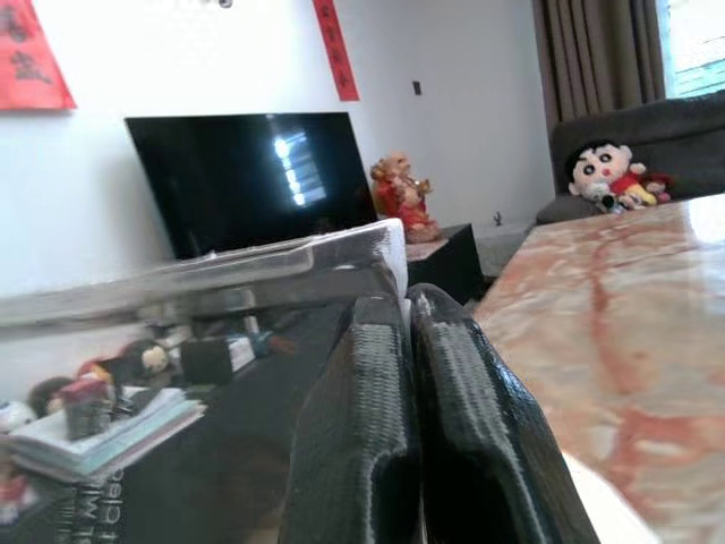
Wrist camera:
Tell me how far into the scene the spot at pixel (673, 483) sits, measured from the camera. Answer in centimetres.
25.9 centimetres
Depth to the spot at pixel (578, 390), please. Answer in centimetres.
37.0 centimetres
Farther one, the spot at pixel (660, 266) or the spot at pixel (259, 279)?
the spot at pixel (660, 266)
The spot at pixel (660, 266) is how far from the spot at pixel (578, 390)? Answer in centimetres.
30.6 centimetres
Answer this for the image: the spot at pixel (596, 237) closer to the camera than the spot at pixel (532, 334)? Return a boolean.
false
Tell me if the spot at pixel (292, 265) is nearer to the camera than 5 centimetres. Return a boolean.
false
